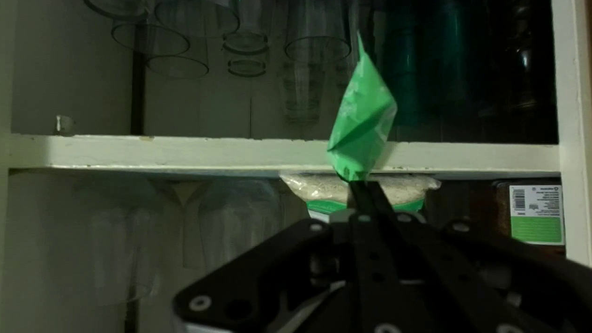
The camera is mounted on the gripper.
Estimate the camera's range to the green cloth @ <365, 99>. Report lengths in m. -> 0.162
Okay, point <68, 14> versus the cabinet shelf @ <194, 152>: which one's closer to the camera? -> cabinet shelf @ <194, 152>
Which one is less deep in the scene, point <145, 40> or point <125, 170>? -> point <125, 170>
